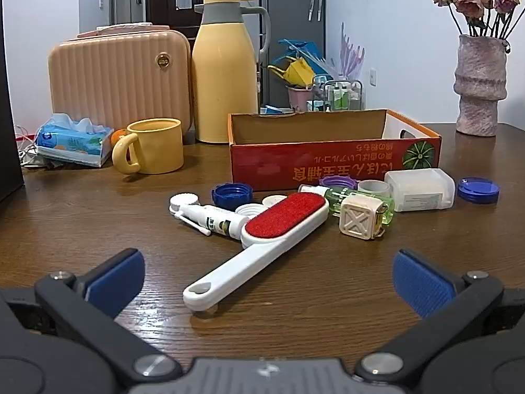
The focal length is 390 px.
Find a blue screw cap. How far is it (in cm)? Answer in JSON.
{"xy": [231, 195], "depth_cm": 53.3}
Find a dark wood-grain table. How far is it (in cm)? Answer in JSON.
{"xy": [506, 174], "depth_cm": 61.6}
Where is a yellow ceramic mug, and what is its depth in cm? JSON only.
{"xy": [151, 145], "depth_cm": 62.8}
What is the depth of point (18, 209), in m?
0.503
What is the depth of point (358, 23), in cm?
240.4
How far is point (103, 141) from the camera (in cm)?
67.5
